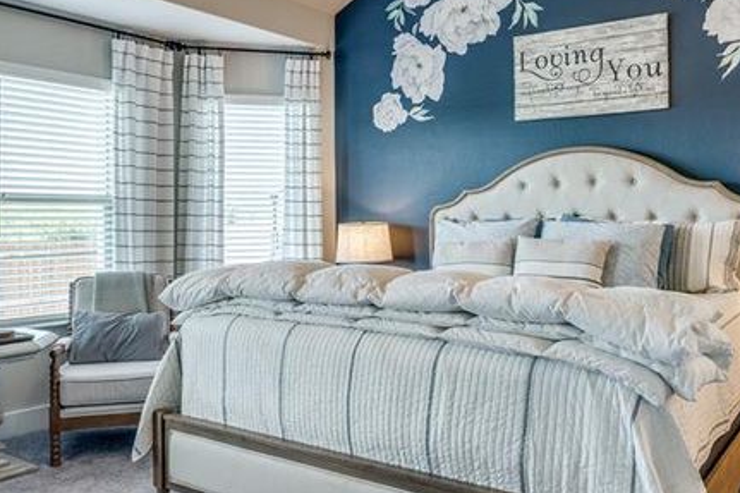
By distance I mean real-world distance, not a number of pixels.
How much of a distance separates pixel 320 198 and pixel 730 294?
9.82ft

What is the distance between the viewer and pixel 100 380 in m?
3.82

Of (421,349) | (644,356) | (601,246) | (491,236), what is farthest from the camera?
(491,236)

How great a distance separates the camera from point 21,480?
353 cm

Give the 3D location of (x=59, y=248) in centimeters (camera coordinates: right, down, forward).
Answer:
(-197, 0, 464)

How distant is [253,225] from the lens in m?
5.39

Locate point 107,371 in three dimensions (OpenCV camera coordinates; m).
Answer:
(-1.38, 0.65, 3.87)

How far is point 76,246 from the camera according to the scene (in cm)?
474

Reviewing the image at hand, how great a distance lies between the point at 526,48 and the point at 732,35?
123 cm

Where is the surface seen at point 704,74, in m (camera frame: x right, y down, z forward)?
(1.90, -0.97, 3.91)

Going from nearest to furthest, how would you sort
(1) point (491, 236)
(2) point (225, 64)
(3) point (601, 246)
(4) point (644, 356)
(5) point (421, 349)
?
1. (4) point (644, 356)
2. (5) point (421, 349)
3. (3) point (601, 246)
4. (1) point (491, 236)
5. (2) point (225, 64)

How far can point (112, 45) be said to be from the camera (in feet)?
15.5

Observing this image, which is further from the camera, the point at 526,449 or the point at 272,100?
the point at 272,100

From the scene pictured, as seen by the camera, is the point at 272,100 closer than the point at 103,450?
No

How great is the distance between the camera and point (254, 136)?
5.35 metres

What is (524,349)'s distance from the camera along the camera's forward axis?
2078mm

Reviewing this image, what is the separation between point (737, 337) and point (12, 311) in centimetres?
394

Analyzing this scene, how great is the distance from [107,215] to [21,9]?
1.38m

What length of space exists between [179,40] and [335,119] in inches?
50.1

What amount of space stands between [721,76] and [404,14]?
7.32ft

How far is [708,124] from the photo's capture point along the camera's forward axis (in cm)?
392

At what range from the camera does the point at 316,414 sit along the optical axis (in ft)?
8.35

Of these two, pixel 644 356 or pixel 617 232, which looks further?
pixel 617 232
